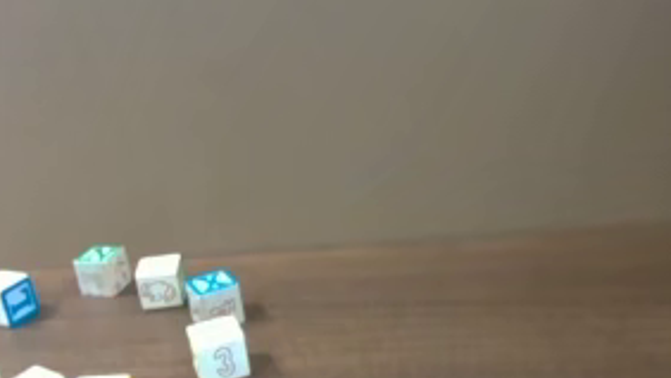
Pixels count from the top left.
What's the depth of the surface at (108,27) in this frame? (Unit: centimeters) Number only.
58.4
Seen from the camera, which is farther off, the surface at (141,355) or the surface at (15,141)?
surface at (15,141)
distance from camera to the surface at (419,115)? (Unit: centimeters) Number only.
59.8
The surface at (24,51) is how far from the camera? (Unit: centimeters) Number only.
59.2
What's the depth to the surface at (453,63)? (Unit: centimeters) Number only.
58.3
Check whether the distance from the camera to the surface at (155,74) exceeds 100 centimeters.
no
